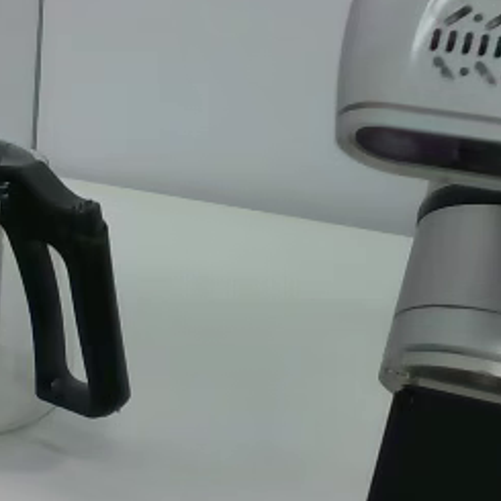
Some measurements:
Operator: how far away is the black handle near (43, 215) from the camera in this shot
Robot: That's 497 millimeters.
